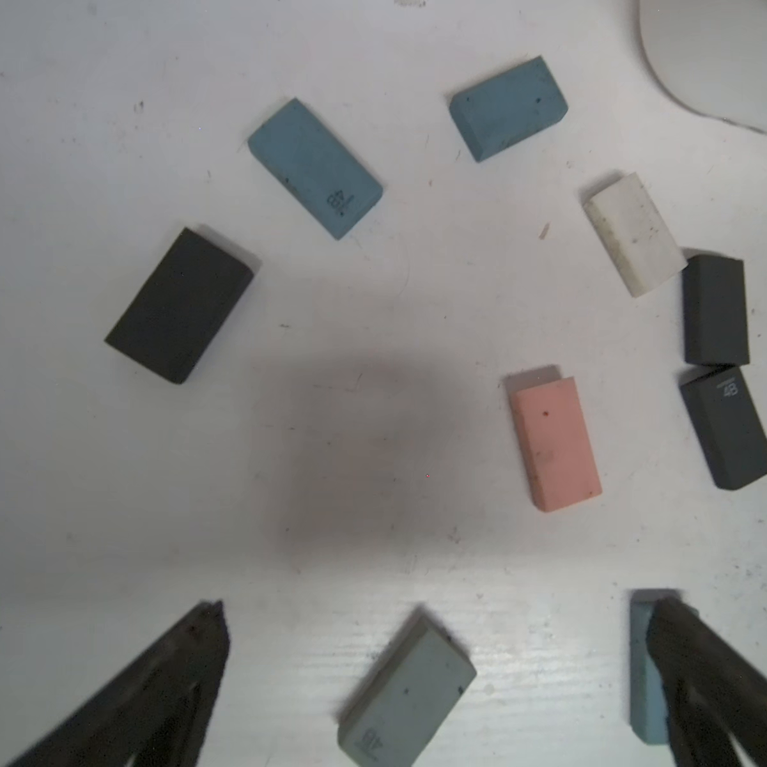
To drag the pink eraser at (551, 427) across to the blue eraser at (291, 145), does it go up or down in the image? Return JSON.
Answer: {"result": "up"}
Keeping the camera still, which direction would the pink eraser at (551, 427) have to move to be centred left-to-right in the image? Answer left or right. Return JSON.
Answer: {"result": "left"}
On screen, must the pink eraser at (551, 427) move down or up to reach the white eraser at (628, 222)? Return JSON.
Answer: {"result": "up"}
